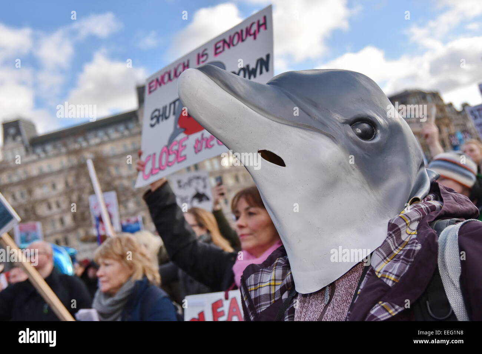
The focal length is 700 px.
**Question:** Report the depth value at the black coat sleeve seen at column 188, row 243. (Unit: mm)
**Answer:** About 2494 mm.

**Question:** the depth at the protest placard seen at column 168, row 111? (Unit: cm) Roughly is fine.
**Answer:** About 284 cm from the camera.

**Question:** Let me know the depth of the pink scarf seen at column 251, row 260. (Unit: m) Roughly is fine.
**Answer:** Looks like 2.36 m.

